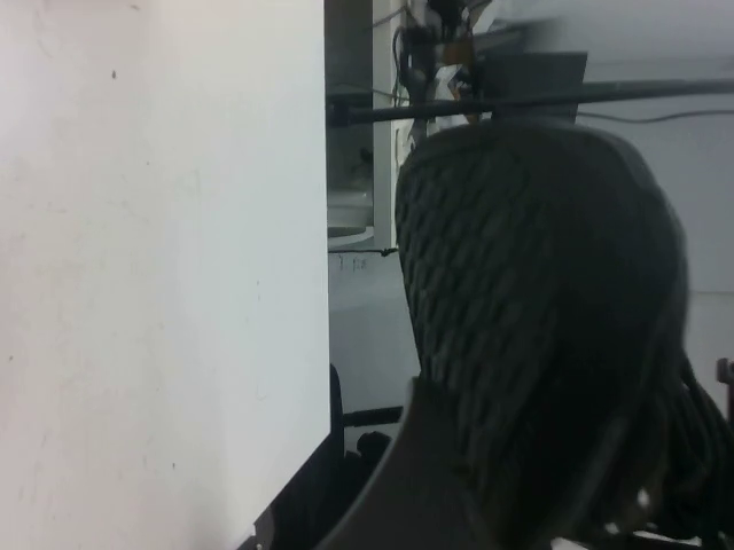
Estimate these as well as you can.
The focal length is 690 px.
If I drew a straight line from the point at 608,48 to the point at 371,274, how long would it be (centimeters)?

about 124.4 cm

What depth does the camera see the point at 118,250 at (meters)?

about 0.370 m

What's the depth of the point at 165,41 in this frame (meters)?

about 0.416 m

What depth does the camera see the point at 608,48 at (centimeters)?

about 215.4 cm

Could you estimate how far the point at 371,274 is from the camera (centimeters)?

about 291.2 cm

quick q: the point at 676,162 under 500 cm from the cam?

yes

